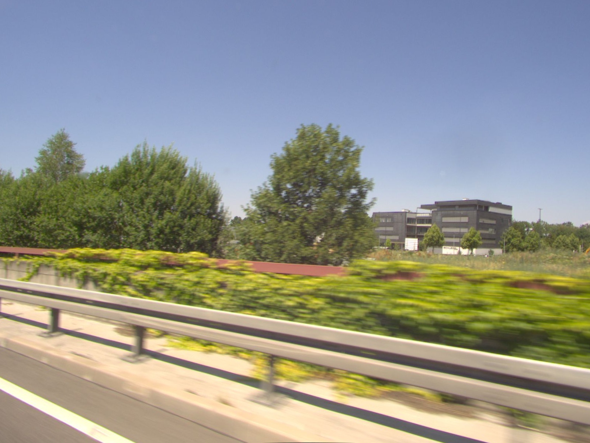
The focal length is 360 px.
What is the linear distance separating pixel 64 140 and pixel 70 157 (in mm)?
1355

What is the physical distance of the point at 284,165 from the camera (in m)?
16.1

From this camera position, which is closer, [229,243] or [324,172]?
[324,172]

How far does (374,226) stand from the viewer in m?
16.0

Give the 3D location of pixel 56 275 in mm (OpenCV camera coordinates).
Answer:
(-4590, 1006, 7129)

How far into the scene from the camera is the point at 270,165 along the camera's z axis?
15704 mm

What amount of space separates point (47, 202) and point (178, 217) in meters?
12.4

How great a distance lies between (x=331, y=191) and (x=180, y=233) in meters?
9.00

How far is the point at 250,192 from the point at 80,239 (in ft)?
32.2

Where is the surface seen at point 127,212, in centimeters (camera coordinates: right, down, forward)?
(-842, -46, 1856)

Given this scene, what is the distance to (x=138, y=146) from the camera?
65.0 ft

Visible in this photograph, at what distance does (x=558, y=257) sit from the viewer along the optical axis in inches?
1697

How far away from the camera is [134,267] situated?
19.9 feet

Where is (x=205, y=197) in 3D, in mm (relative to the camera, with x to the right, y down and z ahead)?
(-5010, -1276, 20467)

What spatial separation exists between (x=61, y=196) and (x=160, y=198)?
287 inches

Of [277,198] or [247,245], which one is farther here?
[277,198]

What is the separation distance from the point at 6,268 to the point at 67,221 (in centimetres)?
1299

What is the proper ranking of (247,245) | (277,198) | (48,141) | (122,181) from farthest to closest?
1. (48,141)
2. (122,181)
3. (277,198)
4. (247,245)

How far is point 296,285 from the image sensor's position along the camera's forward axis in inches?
167

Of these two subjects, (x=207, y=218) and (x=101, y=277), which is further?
(x=207, y=218)

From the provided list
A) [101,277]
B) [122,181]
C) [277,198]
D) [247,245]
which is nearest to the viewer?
[101,277]

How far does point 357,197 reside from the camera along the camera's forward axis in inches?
635

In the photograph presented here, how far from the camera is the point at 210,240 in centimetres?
1966
